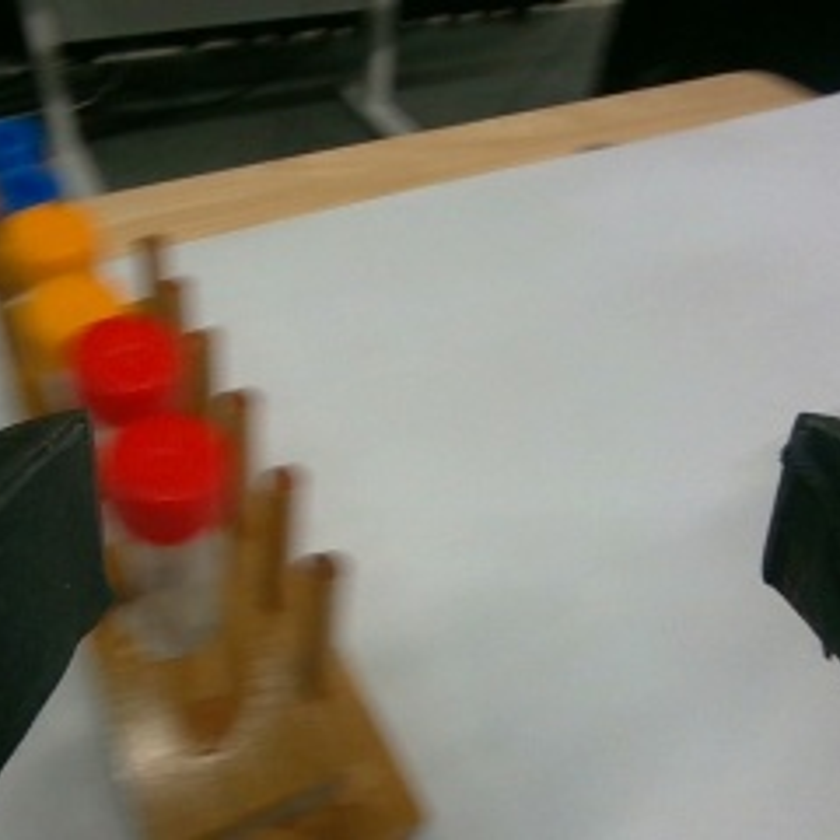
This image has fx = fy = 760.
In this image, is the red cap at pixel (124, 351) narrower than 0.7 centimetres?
no

